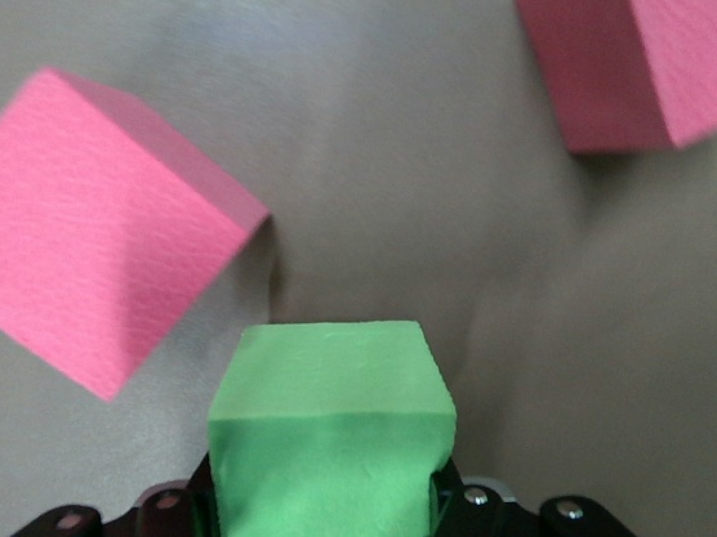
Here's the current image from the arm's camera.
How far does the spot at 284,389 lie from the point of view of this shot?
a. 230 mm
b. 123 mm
b. 123 mm
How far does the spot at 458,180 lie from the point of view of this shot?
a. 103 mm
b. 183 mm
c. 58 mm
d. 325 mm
b. 183 mm
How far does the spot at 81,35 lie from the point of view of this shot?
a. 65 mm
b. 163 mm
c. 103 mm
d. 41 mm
b. 163 mm
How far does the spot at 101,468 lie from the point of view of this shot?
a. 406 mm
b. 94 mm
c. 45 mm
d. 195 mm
d. 195 mm
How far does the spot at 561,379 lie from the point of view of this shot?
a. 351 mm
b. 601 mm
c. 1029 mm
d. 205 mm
d. 205 mm
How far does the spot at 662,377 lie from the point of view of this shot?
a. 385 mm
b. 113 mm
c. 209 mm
c. 209 mm
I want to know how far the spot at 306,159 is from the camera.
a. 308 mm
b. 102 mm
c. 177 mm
c. 177 mm
